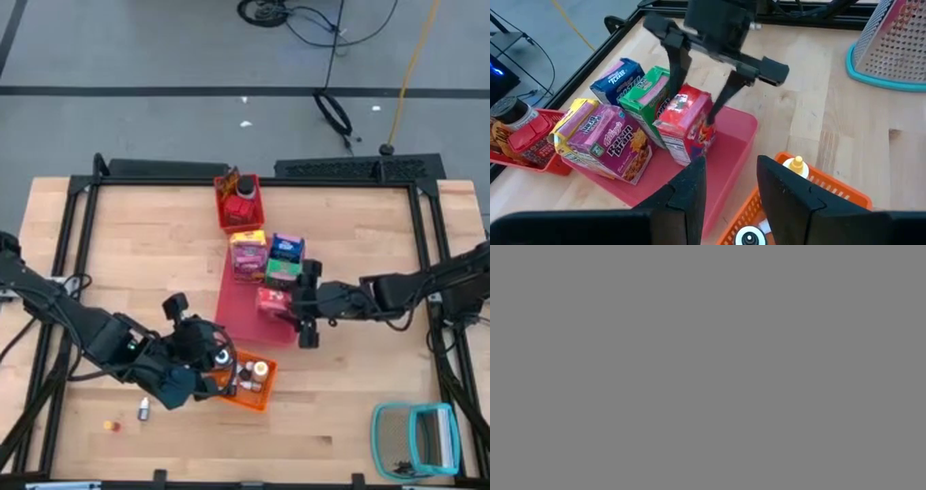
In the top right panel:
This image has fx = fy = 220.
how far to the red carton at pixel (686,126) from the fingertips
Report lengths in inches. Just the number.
6.1
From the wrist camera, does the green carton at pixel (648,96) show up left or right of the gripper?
left
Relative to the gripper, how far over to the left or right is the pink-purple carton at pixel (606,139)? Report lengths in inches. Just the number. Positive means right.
-5.6
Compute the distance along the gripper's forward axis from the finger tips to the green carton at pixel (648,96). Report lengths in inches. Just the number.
7.7
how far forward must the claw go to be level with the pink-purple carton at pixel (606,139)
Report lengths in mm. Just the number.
159
